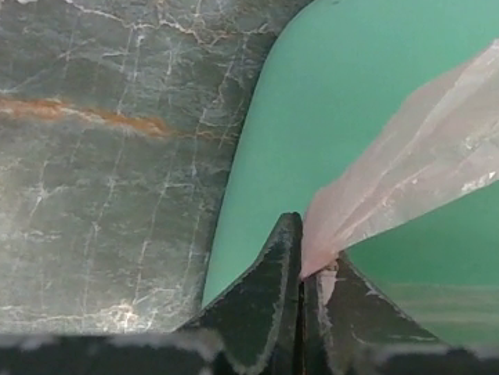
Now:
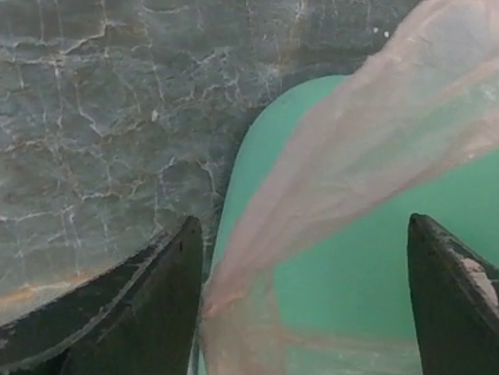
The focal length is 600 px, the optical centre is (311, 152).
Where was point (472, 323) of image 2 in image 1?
on the gripper
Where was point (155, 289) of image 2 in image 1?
on the gripper
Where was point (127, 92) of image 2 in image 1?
out of view
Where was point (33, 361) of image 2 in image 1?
on the gripper
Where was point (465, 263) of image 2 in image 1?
on the gripper
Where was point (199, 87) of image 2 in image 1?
out of view
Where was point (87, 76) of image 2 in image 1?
out of view
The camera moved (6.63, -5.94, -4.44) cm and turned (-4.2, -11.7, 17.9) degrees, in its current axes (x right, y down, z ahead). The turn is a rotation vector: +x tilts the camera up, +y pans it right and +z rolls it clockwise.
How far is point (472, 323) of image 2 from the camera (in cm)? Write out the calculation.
Same point in image 1: it moves with the camera, so can't triangulate
Depth by eye ~ 8.9 cm
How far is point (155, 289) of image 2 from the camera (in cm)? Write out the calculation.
Same point in image 1: it moves with the camera, so can't triangulate
Depth by eye ~ 10.2 cm
